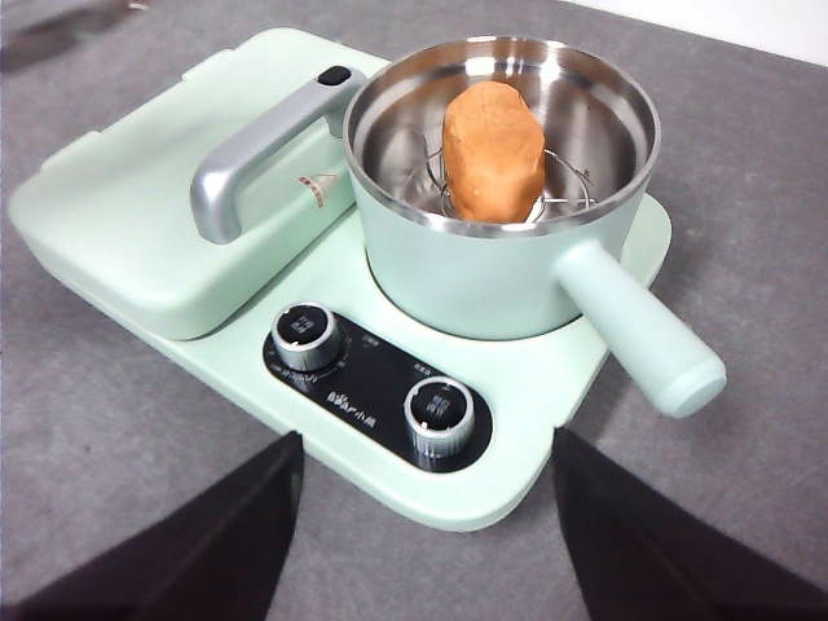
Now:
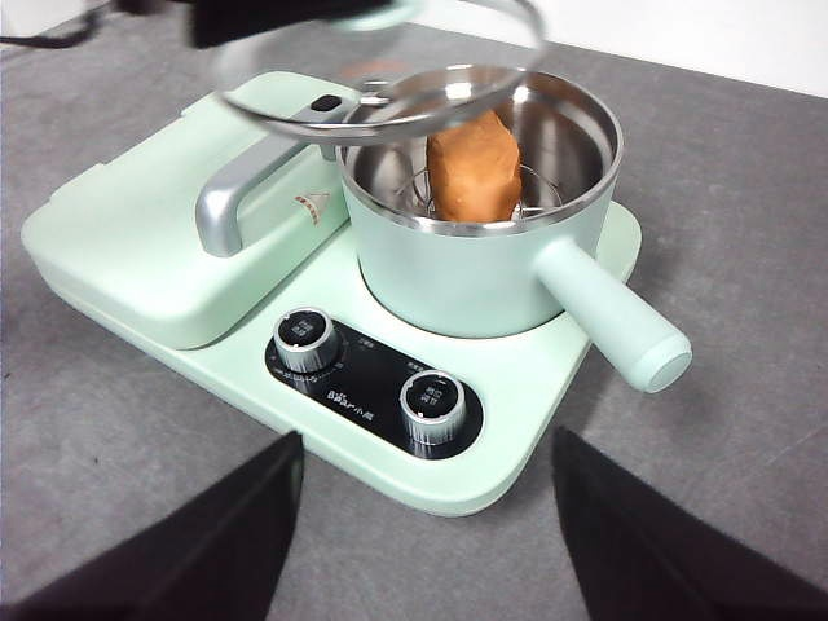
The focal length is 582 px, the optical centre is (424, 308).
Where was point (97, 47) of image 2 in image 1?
out of view
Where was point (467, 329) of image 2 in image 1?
[479, 330]
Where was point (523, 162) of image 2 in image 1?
[548, 147]
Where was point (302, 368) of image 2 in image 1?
[301, 366]
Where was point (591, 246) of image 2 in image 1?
[618, 247]
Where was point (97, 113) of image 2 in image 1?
[98, 70]
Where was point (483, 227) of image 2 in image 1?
[501, 228]
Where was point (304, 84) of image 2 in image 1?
[313, 46]
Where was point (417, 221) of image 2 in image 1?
[428, 219]
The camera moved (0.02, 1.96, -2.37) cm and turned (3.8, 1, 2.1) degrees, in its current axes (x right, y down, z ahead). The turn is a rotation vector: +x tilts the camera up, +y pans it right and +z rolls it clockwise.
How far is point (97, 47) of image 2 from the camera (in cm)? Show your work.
Same point in image 1: out of view, so can't triangulate
Estimated depth ≈ 75.9 cm
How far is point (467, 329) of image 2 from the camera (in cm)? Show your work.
Same point in image 1: (479, 330)
Lens distortion: small
Without the rotation = (479, 330) rotated by (-3.8, -1, -2.1) degrees = (470, 367)
Parallax in y = 367 - 329 = 38 px
Pixels from centre = 367 - 308 = 59 px
Depth = (focal length * move down - pixels from centre * move ahead) / parallax = (582 * 1.96 - 59 * (-2.37)) / 38 = (1140.72 - (-139.83)) / 38 = 1280.55 / 38 = 33.7 cm
